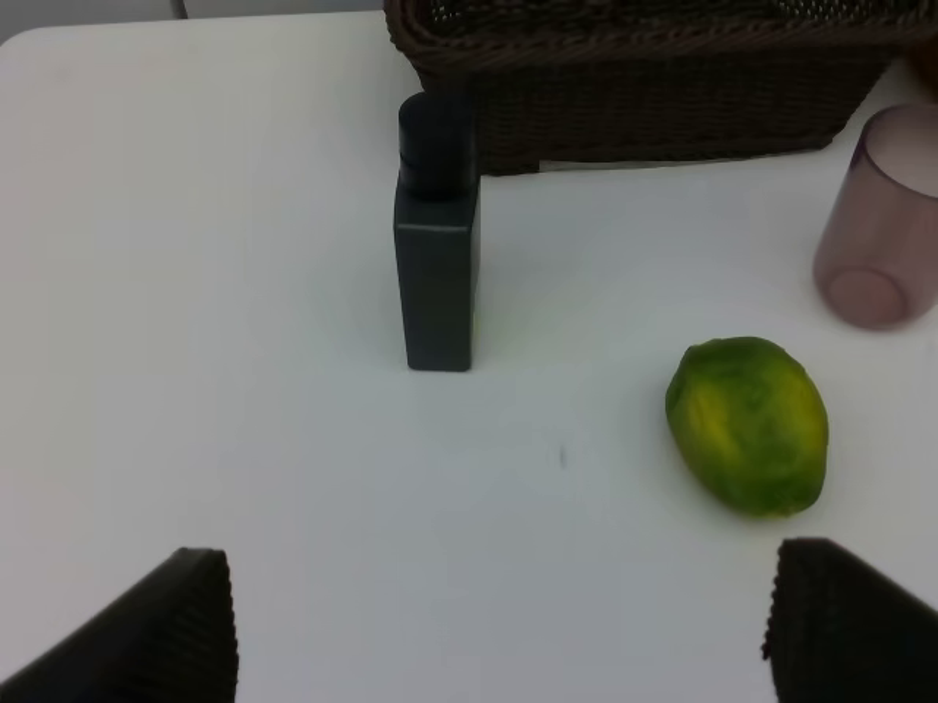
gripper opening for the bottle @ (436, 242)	3.5 cm.
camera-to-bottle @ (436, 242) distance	36.8 cm.
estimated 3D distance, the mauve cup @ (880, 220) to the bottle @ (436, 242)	21.1 cm.
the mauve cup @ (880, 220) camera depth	41.7 cm.
